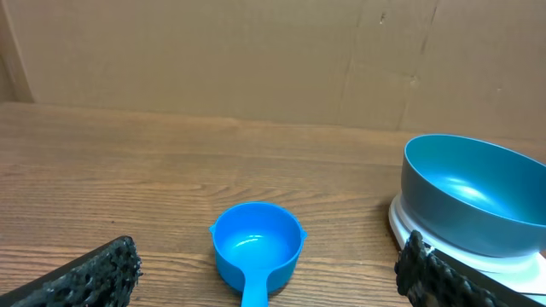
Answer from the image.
Give the up/down error between the gripper's forward axis and the white scale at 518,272, measured in the wrist camera view. (Unit: cm) Format: JSON Count up as positive. Answer: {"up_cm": -15.4}
By how much should the gripper move forward to bring its tips level with the bright blue bowl at 258,234? (Unit: cm) Format: JSON Answer: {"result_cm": 17.1}
Give the lateral move that would center the gripper on the bright blue bowl at 258,234. (Unit: cm) Format: JSON Count left as positive. Answer: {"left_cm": 1.6}
lateral offset of the white scale from the gripper fingers? (Unit: cm) Format: JSON Use signs: + is left. Answer: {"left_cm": -24.4}
Report the distance the white scale lies ahead of the fingertips along the gripper's heading. (Unit: cm) Format: JSON Answer: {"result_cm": 12.4}
